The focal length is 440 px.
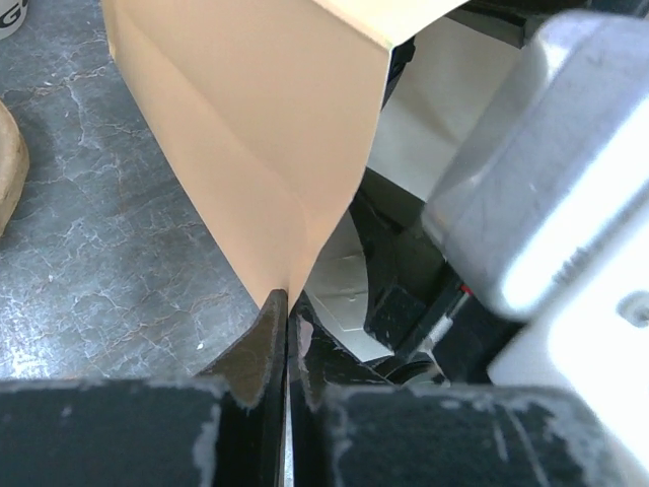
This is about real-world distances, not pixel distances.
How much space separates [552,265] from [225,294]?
27.5 centimetres

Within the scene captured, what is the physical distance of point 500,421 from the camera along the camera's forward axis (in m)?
0.032

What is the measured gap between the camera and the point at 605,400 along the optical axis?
69 mm

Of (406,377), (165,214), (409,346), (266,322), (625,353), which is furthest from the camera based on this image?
(165,214)

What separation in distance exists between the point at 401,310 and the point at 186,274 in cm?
20.5

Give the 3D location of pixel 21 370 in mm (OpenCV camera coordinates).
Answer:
(-184, 78, 252)

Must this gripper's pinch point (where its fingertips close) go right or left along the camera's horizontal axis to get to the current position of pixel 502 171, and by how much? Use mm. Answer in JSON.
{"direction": "right", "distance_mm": 40}

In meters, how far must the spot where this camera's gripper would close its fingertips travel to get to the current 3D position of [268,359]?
0.063

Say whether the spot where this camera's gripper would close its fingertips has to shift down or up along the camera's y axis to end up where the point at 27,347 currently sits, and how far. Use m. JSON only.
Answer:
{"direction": "down", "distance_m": 0.045}

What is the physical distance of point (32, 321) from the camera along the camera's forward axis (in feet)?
0.841

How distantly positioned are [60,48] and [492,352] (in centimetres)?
31.8

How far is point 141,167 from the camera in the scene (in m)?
0.292

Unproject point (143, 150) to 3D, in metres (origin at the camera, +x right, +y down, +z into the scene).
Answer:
(-0.125, -0.064, 0.294)

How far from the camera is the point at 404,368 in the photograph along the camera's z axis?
9.79 inches

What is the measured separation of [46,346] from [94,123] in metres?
0.147

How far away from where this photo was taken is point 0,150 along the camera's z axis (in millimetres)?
194

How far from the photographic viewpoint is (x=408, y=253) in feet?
0.514

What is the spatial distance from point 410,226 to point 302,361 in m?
0.102

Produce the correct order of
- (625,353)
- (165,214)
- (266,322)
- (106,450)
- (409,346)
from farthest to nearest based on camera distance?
1. (165,214)
2. (409,346)
3. (266,322)
4. (625,353)
5. (106,450)

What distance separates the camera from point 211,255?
0.312 meters

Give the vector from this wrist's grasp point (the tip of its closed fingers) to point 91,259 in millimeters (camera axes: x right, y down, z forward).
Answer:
(-139, -9, 125)

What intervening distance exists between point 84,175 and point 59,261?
0.058m

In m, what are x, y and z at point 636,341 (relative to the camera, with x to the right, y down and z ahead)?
(0.045, 0.014, 0.066)

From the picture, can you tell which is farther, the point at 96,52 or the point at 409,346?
the point at 96,52

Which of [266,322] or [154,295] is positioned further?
[154,295]

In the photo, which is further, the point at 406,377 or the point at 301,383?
the point at 406,377

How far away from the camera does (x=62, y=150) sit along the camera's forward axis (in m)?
0.270
